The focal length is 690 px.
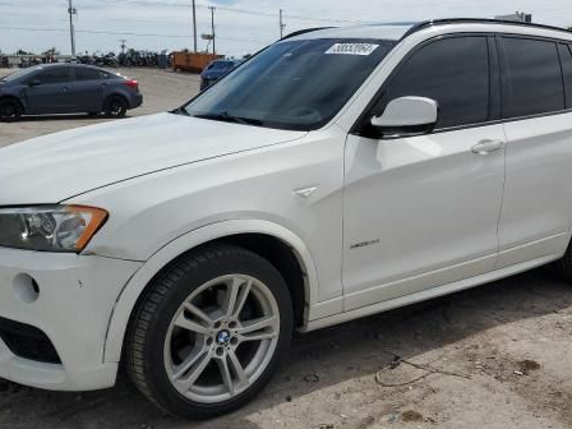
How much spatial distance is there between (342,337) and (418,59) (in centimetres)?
168

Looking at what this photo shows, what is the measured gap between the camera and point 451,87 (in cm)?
388

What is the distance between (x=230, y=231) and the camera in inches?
117

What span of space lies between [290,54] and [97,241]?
2019mm

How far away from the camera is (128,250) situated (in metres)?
2.77

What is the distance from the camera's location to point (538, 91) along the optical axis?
14.2 ft

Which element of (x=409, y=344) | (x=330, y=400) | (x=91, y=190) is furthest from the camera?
(x=409, y=344)

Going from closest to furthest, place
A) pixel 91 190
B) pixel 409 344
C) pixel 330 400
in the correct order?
pixel 91 190
pixel 330 400
pixel 409 344

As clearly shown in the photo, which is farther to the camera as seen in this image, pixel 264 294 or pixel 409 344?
pixel 409 344

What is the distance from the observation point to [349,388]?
349 centimetres

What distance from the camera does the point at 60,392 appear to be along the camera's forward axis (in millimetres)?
3468

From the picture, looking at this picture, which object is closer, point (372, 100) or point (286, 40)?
point (372, 100)

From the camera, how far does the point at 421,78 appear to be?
12.3 ft

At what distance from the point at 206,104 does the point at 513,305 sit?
2.43 meters

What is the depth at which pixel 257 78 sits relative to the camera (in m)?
4.21

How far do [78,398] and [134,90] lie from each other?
16992 millimetres

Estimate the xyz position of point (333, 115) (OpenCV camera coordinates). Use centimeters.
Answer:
(24, -50, 347)

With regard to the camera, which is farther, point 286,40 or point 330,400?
point 286,40

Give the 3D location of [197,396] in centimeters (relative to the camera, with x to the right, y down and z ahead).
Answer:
(-40, 83, 312)

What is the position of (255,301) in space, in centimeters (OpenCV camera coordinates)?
(-14, 42, 328)

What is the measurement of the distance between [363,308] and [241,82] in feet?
5.39

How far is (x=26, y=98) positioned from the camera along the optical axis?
1755 centimetres

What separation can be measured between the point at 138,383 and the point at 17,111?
1615cm
